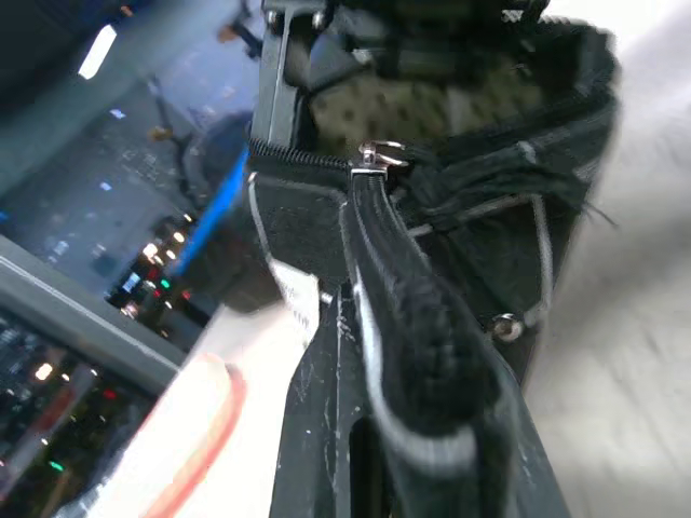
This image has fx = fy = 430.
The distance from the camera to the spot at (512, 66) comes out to 121 millimeters.
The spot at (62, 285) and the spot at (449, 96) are 792 millimeters apart.
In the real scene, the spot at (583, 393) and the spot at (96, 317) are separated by 789 millimeters, point to point.
